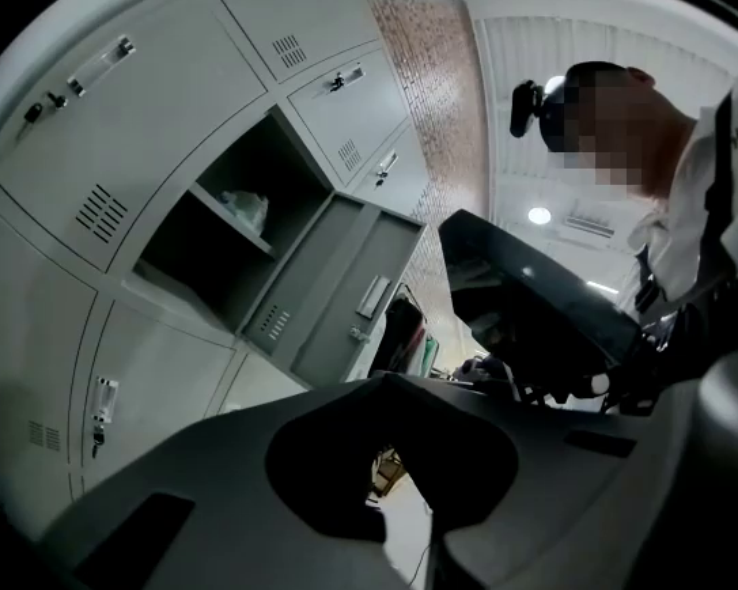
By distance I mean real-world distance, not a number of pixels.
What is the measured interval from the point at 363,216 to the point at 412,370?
112.0 cm

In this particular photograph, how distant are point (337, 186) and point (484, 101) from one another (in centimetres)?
382.7

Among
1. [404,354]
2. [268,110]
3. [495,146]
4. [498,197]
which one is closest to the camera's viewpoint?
[268,110]

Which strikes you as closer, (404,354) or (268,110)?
(268,110)

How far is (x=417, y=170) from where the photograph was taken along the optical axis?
76.0 cm

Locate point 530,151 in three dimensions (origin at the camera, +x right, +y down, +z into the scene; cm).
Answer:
(298.6, -263.3, 260.6)

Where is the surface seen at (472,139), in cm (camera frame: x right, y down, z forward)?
(143.0, -217.6, 219.4)

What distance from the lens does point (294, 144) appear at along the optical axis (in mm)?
378

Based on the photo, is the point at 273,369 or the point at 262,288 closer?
the point at 262,288

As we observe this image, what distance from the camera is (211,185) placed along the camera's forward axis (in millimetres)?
508

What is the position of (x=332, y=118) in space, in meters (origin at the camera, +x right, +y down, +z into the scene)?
(-0.096, -0.423, 0.393)

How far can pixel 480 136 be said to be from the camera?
7.963 ft

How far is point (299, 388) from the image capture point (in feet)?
2.065

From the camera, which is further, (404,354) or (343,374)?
(404,354)

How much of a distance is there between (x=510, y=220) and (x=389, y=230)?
4.988 metres

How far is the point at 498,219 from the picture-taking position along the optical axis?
415.8cm

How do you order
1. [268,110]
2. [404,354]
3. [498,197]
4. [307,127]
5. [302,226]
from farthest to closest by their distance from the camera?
[498,197] → [404,354] → [302,226] → [307,127] → [268,110]

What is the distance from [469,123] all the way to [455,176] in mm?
878

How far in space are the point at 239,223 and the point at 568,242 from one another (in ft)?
18.704

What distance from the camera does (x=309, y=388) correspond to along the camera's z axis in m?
0.372

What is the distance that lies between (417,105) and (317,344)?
1.778 metres

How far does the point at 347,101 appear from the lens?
39.7 centimetres

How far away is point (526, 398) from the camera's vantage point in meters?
0.151
